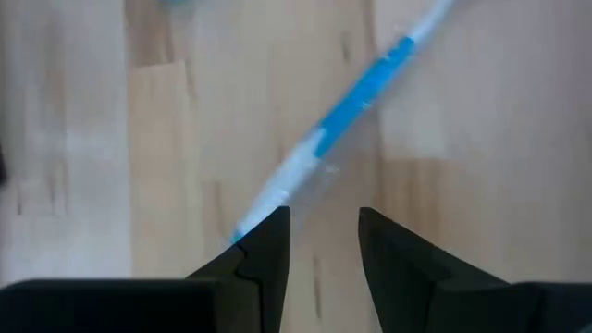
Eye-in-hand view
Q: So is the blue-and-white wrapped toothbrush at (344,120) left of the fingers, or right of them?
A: Right
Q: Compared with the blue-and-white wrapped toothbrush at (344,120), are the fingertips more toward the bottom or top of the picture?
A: Bottom
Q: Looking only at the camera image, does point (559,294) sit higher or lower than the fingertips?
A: Lower
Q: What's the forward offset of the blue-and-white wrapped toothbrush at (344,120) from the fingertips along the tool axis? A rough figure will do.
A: 3 centimetres
